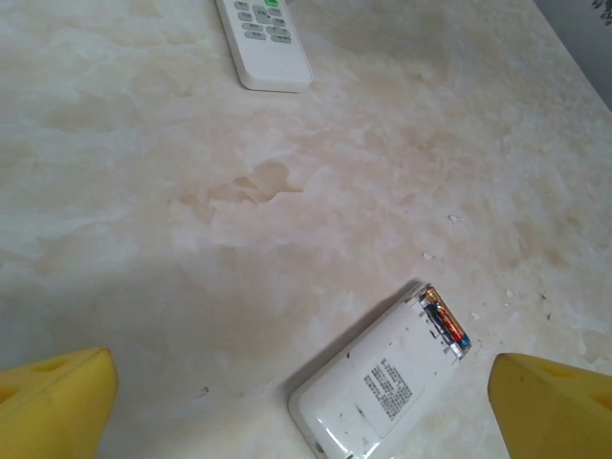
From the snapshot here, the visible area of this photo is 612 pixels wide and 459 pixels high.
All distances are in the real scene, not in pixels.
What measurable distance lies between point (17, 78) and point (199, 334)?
0.167 metres

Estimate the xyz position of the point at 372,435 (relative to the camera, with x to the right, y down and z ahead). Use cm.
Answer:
(3.6, 10.1, 18.5)

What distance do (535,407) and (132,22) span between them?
29.0cm

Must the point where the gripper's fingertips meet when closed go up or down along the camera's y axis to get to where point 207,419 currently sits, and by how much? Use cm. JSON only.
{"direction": "down", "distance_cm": 5.3}

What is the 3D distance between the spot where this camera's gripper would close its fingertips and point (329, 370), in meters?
0.107

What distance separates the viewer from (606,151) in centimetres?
48.3

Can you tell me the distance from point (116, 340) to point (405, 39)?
0.379 metres

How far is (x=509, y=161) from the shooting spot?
374 mm

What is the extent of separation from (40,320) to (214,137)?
0.137 m

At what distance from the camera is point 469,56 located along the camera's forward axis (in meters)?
0.427

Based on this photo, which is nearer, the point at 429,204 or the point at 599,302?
the point at 429,204

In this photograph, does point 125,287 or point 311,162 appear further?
point 311,162

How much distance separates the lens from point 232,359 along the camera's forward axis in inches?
7.45

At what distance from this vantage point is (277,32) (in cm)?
27.7

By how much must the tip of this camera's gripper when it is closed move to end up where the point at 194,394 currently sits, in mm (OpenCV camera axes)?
(-50, 42, 82)

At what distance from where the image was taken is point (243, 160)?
24.0cm

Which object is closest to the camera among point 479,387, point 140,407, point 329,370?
point 140,407

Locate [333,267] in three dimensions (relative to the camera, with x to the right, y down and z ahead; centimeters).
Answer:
(2.1, 2.2, 23.6)

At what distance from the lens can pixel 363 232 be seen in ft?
0.845

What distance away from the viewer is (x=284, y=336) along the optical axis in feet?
0.674

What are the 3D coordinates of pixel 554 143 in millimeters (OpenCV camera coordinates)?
(294, -103, 430)

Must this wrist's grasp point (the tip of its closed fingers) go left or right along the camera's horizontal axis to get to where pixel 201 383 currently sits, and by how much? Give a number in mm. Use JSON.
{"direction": "left", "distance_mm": 48}

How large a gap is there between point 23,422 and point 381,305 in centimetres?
20.2

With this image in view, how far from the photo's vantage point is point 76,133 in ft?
0.658

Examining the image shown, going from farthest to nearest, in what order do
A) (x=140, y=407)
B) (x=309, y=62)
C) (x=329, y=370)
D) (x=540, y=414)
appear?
(x=309, y=62) → (x=329, y=370) → (x=140, y=407) → (x=540, y=414)

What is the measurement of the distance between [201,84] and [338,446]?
0.228 meters

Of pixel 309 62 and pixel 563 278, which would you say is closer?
pixel 309 62
